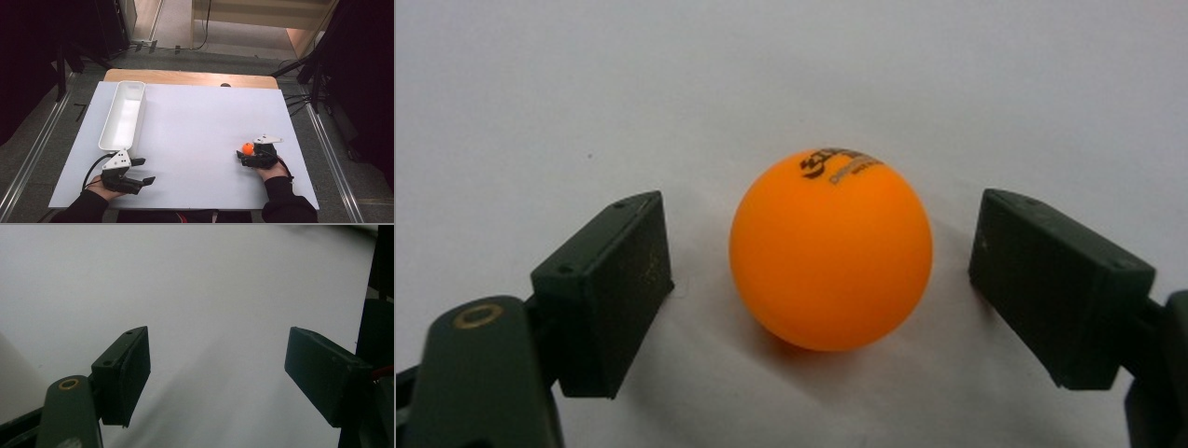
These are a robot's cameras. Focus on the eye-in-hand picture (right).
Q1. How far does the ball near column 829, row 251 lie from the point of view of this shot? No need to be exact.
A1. Somewhere near 7 centimetres.

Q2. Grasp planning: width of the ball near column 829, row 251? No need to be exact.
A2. That'd be about 4 centimetres.

